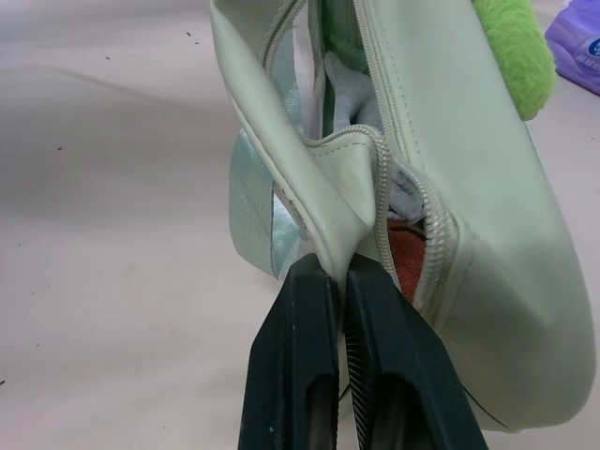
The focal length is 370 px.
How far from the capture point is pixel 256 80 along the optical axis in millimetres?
101

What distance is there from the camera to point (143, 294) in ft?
0.706

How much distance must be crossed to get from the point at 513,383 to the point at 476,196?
0.051 meters

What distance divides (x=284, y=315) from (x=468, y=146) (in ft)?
0.220

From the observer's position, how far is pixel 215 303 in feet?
0.715

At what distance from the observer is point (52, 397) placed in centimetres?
18.1

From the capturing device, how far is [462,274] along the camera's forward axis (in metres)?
0.086

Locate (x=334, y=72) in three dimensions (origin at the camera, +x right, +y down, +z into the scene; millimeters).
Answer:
(17, -64, 157)

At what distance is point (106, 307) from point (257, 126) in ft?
0.543

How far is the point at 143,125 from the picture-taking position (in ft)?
0.955

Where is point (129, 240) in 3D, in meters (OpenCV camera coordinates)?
(-0.103, 0.011, 0.233)

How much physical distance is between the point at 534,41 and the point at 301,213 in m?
0.102

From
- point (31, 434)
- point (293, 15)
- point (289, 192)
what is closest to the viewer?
point (289, 192)

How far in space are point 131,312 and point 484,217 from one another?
0.190 meters

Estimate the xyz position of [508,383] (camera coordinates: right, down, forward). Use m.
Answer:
(0.057, 0.043, 0.098)

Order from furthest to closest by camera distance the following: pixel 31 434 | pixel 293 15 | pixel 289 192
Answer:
pixel 31 434, pixel 293 15, pixel 289 192

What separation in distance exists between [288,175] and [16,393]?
0.189 metres

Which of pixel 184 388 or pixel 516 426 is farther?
pixel 184 388

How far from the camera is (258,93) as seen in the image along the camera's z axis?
0.325ft

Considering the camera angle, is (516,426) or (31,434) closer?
(516,426)

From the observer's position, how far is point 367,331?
66 mm

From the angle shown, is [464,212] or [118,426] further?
[118,426]

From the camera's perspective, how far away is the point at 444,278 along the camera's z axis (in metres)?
0.087
